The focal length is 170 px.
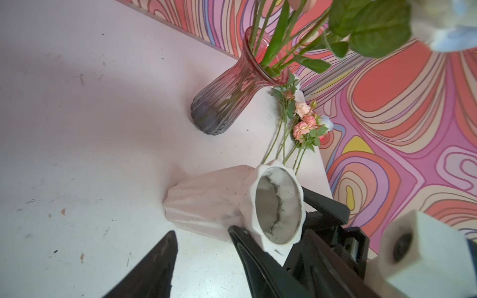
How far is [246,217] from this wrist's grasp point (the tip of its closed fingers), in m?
0.034

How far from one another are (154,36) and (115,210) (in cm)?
36.6

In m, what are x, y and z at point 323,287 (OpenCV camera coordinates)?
(0.039, 0.062, 0.078)

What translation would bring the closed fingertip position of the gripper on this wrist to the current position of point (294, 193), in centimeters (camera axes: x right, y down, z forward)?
(5.4, -0.8, 6.8)

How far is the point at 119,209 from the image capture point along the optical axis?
265mm

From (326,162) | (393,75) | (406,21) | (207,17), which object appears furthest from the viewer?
(326,162)

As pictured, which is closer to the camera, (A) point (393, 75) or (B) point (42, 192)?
(B) point (42, 192)

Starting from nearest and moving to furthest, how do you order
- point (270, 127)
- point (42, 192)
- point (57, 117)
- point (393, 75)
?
point (42, 192) < point (57, 117) < point (270, 127) < point (393, 75)

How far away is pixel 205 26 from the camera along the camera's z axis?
19.50 inches

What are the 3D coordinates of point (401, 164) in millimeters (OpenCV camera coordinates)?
(571, 58, 588)

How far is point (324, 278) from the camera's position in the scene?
0.245 ft

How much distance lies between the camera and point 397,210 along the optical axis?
0.588m

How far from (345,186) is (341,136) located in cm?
20.4

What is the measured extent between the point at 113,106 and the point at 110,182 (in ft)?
0.420

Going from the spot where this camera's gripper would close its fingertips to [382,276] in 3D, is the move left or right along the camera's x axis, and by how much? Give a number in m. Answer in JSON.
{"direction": "right", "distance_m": 0.078}

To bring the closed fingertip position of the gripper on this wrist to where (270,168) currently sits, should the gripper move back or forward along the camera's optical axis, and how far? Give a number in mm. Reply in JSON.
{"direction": "forward", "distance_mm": 54}

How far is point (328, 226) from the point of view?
0.160 meters

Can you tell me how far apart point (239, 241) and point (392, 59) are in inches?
33.40

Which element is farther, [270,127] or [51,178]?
[270,127]

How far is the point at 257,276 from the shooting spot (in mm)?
138

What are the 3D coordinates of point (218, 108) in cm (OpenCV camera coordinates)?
(-4.3, -7.2, 34.0)

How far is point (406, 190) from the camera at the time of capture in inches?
22.61

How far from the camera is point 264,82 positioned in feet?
0.878

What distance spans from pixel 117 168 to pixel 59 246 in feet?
0.361

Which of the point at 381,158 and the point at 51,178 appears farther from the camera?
the point at 381,158

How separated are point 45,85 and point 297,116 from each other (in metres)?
0.674

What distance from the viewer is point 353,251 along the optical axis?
14.4cm
